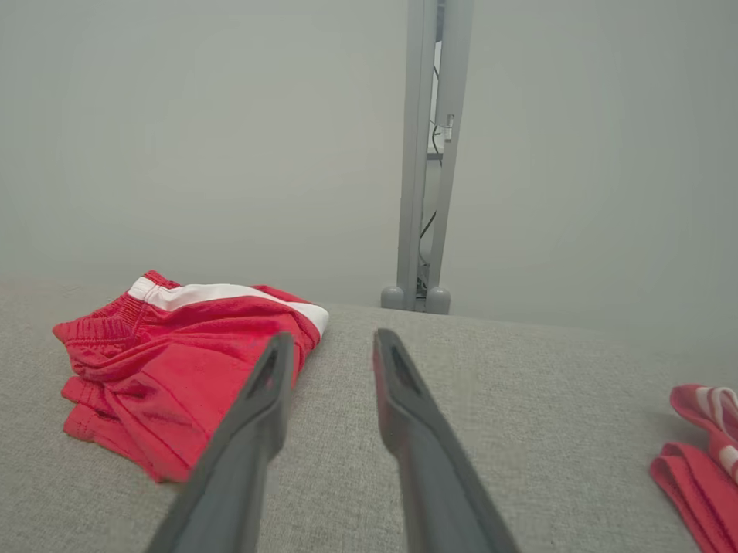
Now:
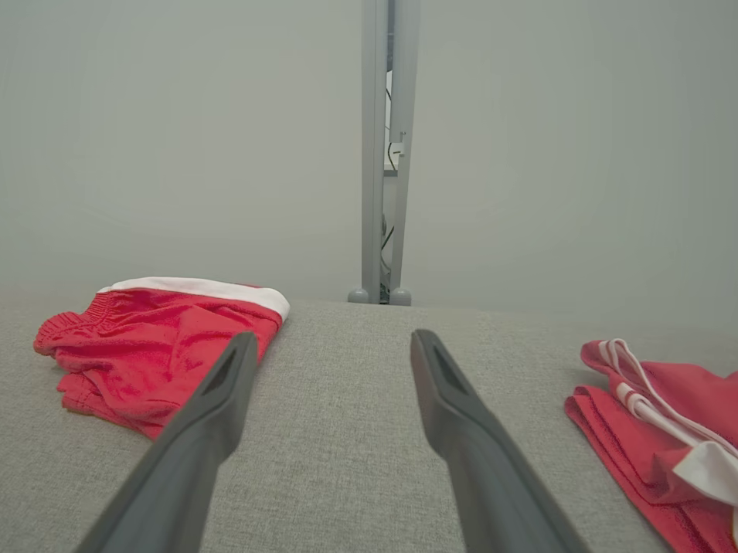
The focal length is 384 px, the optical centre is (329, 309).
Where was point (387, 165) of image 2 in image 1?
[431, 148]
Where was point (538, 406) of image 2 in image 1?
[616, 465]
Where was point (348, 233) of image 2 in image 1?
[383, 226]
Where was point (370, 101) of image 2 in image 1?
[414, 80]
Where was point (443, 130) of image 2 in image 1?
[496, 112]
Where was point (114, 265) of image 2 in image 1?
[140, 254]
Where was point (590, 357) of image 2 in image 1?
[684, 404]
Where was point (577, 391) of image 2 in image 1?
[667, 449]
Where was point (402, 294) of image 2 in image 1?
[441, 294]
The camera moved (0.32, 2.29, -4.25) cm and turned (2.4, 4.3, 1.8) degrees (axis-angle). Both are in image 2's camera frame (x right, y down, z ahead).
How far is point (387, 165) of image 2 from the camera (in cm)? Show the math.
In image 1: (431, 148)
Lens distortion: small
Corrected for the turn = (431, 148) rotated by (-2.4, -4.3, -1.8) degrees = (395, 166)
Shift in x = 395 − 387 = 8 px, too small to triangulate
Depth by eye ≈ 60.2 cm
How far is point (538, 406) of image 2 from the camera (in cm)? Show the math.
In image 1: (616, 465)
Lens distortion: small
Corrected for the turn = (616, 465) rotated by (-2.4, -4.3, -1.8) degrees = (582, 467)
Shift in y = 467 − 406 = 61 px
Pixels from centre = 467 − 309 = 158 px
Depth = (focal length × move down − pixels from centre × move ahead) ÷ shift = (384 × 2.29 − 158 × (-4.25)) ÷ 61 = (879.36 − (-671.5)) ÷ 61 = 1550.86 ÷ 61 = 25.4 cm
